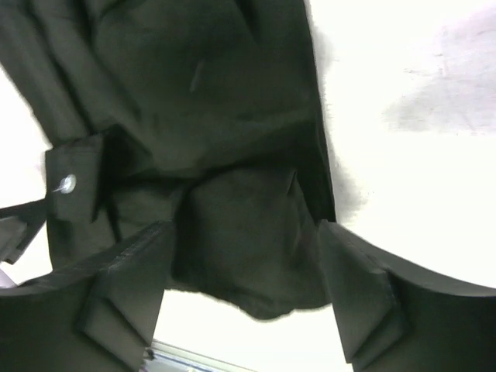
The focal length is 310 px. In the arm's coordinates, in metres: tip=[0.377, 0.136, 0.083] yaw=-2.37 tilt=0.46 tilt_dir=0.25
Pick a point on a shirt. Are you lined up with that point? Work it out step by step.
Shirt: pixel (240, 225)
Going straight down, the gripper lands at: (269, 184)
Error right in the picture ≈ -0.010 m
Error up in the picture ≈ -0.020 m
Picture right, in the arm's axes = (cos(yaw), sin(yaw)) = (cos(-2.37), sin(-2.37)) = (-0.717, -0.697)
Picture up, in the arm's axes = (-sin(yaw), cos(yaw)) = (0.697, -0.717)
Move = error right · picture right + error up · picture up = -0.010 · (-0.717, -0.697) + (-0.020) · (0.697, -0.717) = (-0.007, 0.021) m
Goal = tip + move = (0.377, 0.136) + (-0.007, 0.021) = (0.370, 0.157) m
Length of the move = √((-0.007)² + 0.021²) = 0.022 m
Lined up (within 0.02 m)? 0.022 ≥ 0.02, so no
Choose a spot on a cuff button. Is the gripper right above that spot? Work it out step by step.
Cuff button: pixel (67, 184)
Going straight down, the gripper lands at: (269, 184)
Error right in the picture ≈ -0.160 m
Error up in the picture ≈ -0.035 m
Picture right, in the arm's axes = (cos(yaw), sin(yaw)) = (cos(-2.37), sin(-2.37)) = (-0.717, -0.697)
Picture up, in the arm's axes = (-sin(yaw), cos(yaw)) = (0.697, -0.717)
Move = error right · picture right + error up · picture up = -0.160 · (-0.717, -0.697) + (-0.035) · (0.697, -0.717) = (0.090, 0.137) m
Goal = tip + move = (0.377, 0.136) + (0.090, 0.137) = (0.467, 0.273) m
Length of the move = √(0.090² + 0.137²) = 0.164 m
Lined up (within 0.02 m)? 0.164 ≥ 0.02, so no
